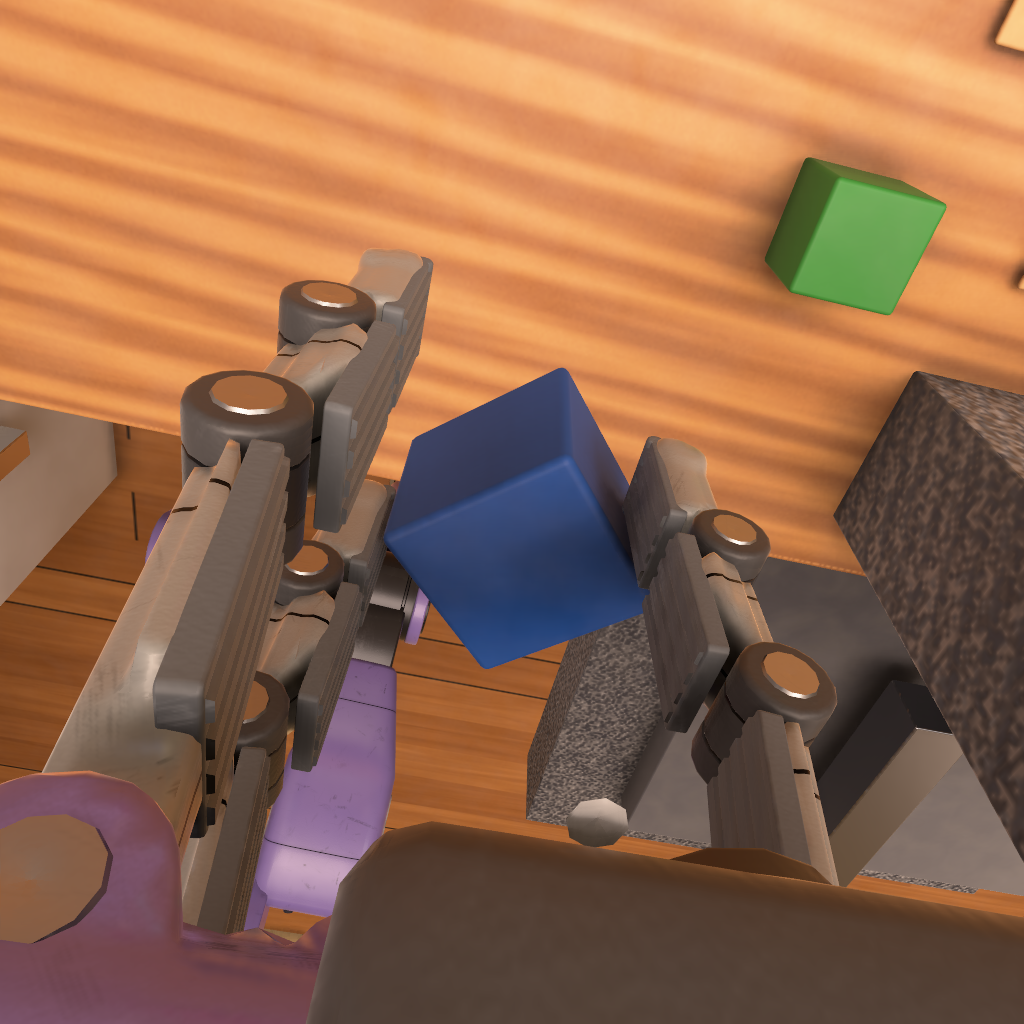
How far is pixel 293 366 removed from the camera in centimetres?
10.1

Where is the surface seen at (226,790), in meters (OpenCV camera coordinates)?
(-0.040, 0.039, 0.108)

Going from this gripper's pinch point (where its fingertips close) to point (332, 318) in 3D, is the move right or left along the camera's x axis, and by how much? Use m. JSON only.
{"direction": "left", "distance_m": 0.028}

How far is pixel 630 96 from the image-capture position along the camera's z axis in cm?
30.9

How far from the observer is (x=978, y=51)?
0.30 meters

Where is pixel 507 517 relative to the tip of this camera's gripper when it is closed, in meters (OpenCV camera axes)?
(-0.002, 0.004, 0.001)

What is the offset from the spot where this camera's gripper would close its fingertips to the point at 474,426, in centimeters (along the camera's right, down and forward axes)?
(-1.0, -1.7, 2.7)

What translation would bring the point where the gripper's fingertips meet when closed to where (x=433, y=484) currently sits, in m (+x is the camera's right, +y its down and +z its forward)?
(-0.019, -0.003, 0.014)

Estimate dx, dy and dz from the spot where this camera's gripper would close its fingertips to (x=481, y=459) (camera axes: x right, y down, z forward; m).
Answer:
(-0.008, -0.008, 0.011)

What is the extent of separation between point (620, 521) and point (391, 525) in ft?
0.17

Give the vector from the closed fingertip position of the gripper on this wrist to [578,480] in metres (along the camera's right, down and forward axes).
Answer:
(0.012, -0.003, -0.004)

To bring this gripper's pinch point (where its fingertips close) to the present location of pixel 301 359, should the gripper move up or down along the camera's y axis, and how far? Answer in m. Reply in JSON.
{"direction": "up", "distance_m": 0.018}

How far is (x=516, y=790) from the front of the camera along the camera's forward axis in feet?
5.84

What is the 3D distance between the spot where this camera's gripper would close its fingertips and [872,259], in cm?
22.3

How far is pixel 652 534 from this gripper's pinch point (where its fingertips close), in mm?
28

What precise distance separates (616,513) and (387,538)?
0.05 m

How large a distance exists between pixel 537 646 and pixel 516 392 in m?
0.06

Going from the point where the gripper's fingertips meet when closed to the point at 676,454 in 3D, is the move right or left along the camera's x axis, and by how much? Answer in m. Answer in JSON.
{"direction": "right", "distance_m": 0.033}

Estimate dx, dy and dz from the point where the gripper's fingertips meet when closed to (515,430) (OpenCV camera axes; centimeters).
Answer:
(-0.1, -1.5, 1.4)

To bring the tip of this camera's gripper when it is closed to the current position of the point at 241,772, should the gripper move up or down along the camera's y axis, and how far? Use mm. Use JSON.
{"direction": "down", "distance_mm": 41}
